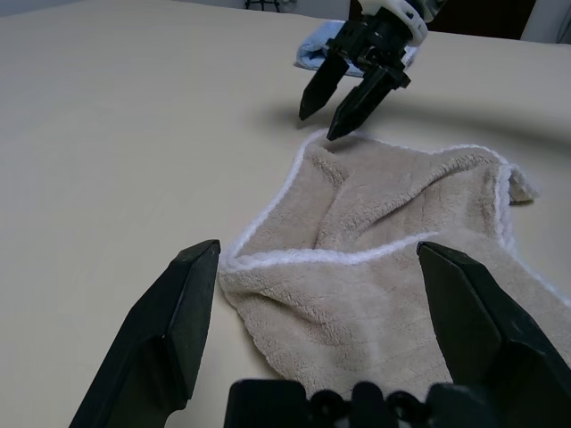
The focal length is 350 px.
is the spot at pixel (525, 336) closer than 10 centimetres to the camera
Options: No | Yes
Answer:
Yes
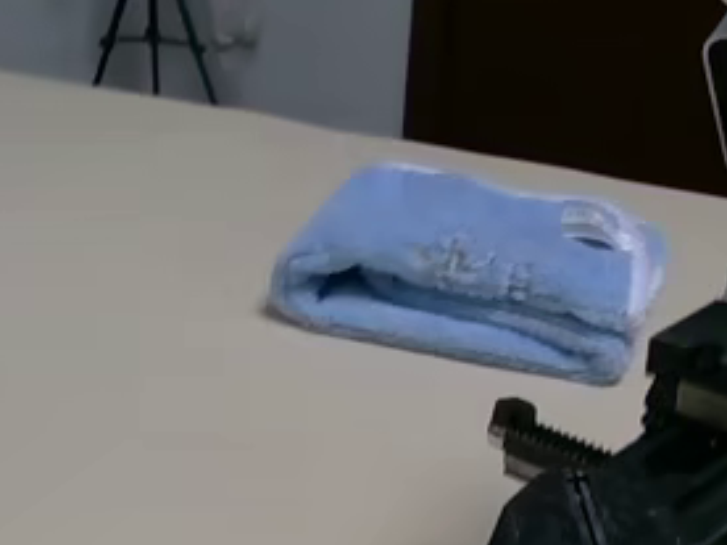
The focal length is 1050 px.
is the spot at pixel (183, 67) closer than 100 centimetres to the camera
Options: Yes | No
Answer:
No
